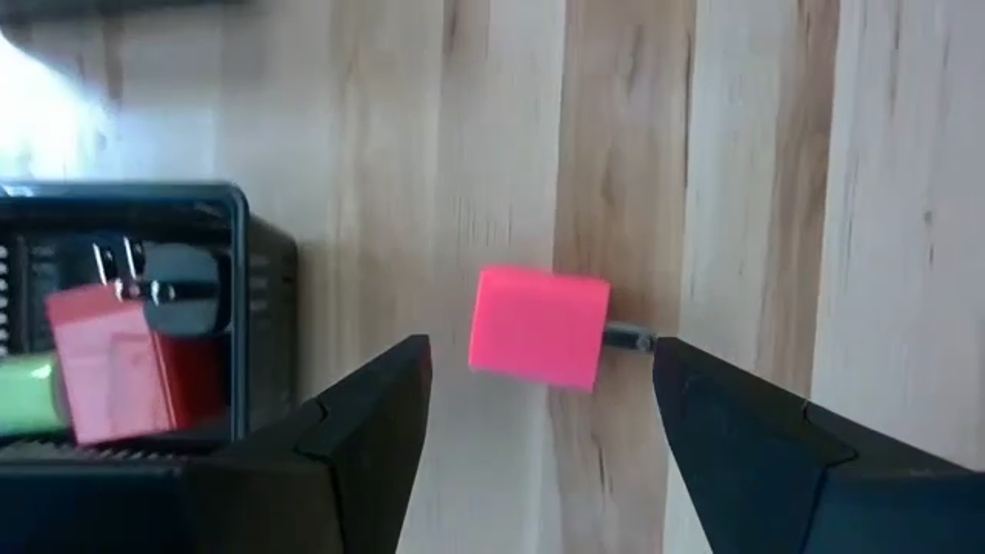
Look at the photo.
narrower than 1.8 cm, the pink block at [539, 322]? (Y/N)
N
Camera-to-green charger block at [33, 410] range?
18.2 cm
Say how far the pink block at [539, 322] is from the green charger block at [33, 410].
19.0 cm
